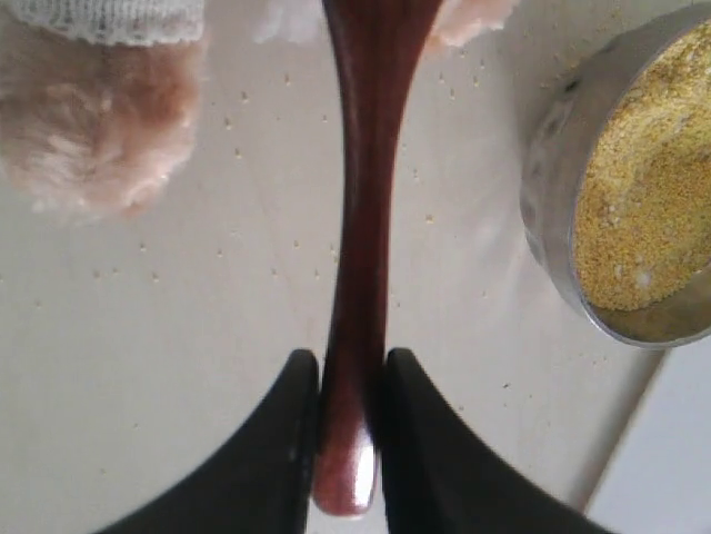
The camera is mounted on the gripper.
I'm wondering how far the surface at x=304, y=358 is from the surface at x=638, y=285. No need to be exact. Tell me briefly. 192 mm
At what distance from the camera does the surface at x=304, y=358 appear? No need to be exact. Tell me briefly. Somewhere near 109 mm.
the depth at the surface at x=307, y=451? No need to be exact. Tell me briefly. Close to 86 mm.
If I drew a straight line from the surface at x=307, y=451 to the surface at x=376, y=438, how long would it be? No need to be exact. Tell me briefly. It comes to 26 mm.
